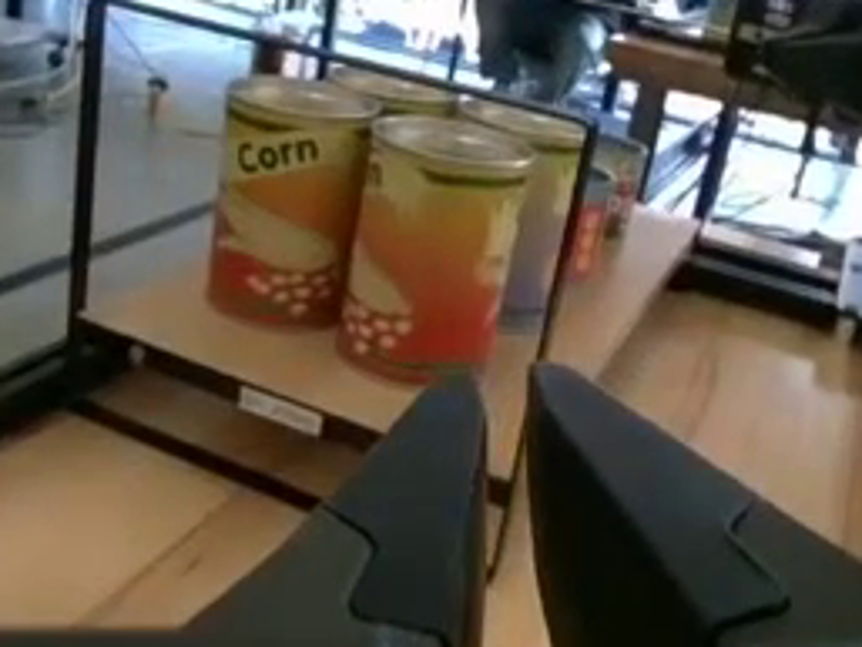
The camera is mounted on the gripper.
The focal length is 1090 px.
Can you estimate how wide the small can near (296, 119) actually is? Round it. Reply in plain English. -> The small can near (296, 119) is approximately 6 centimetres in width.
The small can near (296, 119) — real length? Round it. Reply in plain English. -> Physically, the small can near (296, 119) is about 11 centimetres in length.
